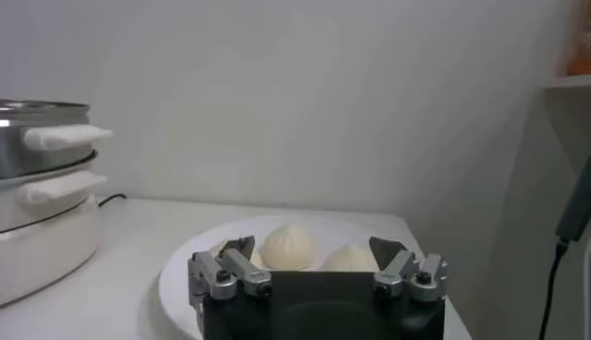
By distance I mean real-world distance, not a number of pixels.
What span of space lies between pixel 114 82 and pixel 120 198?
0.26 meters

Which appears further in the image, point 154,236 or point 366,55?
point 366,55

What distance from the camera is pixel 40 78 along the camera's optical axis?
2.192 ft

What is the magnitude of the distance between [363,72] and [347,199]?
255 mm

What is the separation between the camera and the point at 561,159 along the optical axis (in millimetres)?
576

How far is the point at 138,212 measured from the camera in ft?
2.07

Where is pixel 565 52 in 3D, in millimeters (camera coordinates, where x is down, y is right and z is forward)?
(-213, 468, 533)

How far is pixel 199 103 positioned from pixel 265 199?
24.4cm

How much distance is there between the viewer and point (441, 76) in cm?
57.1

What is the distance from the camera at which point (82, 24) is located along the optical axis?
0.63 m

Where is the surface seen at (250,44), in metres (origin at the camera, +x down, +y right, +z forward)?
(-0.251, -0.094, 0.596)

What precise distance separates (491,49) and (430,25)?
0.389 feet

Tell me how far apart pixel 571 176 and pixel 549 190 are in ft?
0.14

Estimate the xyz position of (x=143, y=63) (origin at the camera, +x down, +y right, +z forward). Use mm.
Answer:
(-229, -323, 631)

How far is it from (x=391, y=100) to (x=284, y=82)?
8.26 inches

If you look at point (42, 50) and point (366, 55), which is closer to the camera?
point (366, 55)

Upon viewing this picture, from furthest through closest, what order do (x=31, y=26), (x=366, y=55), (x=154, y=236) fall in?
(x=31, y=26), (x=366, y=55), (x=154, y=236)

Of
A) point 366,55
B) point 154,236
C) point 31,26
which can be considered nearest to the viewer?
point 154,236

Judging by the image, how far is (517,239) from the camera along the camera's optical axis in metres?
0.63

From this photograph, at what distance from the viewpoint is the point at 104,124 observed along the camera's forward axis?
2.209 ft

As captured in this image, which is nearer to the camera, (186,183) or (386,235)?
(386,235)

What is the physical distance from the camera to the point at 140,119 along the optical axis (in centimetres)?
66.1

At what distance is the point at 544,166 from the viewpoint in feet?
1.91
